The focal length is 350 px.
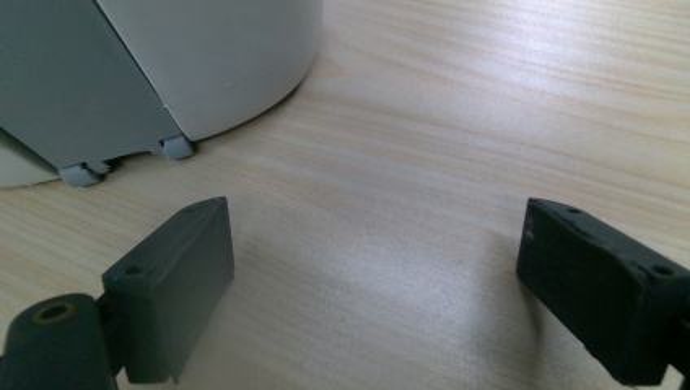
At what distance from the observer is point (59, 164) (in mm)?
112

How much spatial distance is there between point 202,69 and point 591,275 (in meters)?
0.107

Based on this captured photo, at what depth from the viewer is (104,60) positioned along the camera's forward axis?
88 mm

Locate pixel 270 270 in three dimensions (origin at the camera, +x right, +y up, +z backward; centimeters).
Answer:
(-2.2, -2.3, -10.6)

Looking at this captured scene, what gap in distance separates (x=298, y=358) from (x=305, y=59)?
0.100m

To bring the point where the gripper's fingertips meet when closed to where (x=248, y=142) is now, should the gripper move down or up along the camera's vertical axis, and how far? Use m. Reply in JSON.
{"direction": "up", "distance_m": 0.028}

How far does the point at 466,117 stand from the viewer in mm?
131

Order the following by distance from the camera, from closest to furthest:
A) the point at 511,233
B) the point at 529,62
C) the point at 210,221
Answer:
the point at 210,221, the point at 511,233, the point at 529,62

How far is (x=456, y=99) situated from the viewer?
135 millimetres

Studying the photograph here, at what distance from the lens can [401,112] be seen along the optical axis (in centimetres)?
13.3

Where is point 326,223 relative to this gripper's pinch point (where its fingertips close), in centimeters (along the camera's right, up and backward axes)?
(-1.5, -0.1, -0.1)

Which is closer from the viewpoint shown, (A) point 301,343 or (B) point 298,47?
(A) point 301,343

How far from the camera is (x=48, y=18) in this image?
7.8 centimetres

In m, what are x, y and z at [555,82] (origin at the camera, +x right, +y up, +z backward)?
(0.084, 0.045, -0.138)

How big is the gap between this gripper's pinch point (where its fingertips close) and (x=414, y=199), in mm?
17

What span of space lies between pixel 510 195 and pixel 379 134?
0.161 ft

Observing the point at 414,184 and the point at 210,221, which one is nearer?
the point at 210,221

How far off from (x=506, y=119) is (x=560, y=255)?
7.0cm

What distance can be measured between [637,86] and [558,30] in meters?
0.039

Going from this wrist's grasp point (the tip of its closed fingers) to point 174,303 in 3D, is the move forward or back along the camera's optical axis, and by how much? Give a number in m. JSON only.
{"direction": "back", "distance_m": 0.048}

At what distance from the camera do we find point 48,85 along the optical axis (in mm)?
90

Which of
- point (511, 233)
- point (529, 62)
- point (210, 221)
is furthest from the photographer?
point (529, 62)

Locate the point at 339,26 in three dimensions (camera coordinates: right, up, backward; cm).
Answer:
(-0.2, 7.5, -15.5)

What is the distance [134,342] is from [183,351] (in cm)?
1.1

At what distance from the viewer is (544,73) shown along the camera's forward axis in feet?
0.461

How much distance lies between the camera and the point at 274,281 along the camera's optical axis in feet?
0.344

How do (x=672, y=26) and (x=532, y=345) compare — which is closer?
(x=532, y=345)
